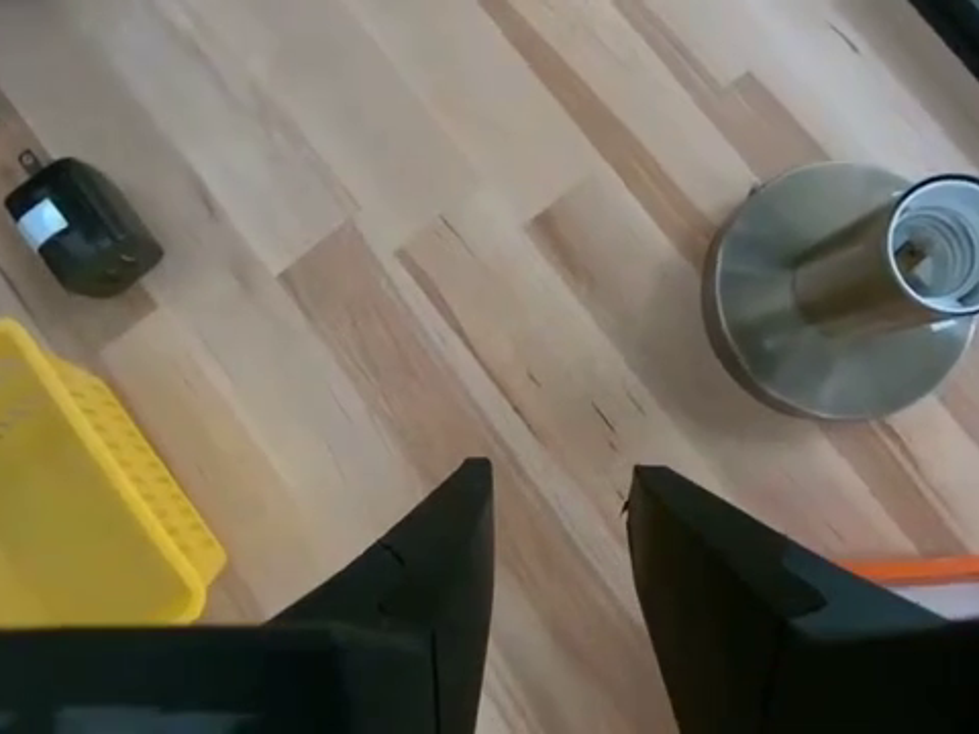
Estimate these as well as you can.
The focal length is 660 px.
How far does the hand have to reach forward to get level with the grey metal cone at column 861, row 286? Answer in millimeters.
Close to 109 mm.
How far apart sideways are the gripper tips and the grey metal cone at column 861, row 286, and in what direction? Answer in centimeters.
It's 10.2 cm right.
